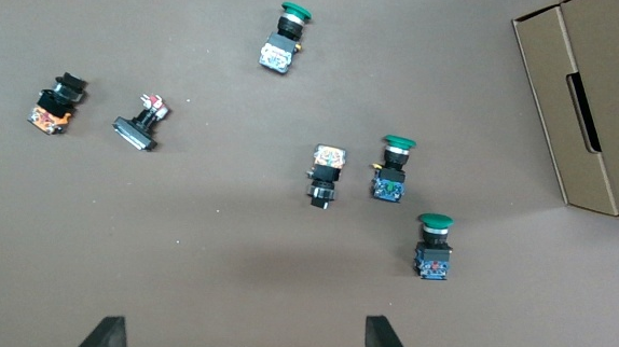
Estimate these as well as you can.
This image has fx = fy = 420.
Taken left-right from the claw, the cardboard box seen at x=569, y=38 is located 31 cm right.
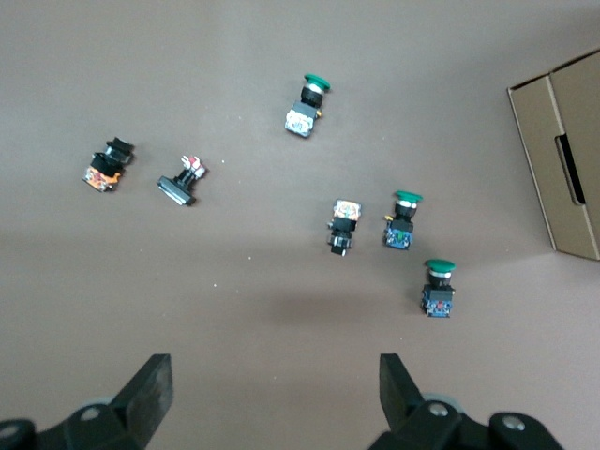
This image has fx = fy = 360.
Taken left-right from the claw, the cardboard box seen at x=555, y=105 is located 31 cm right.
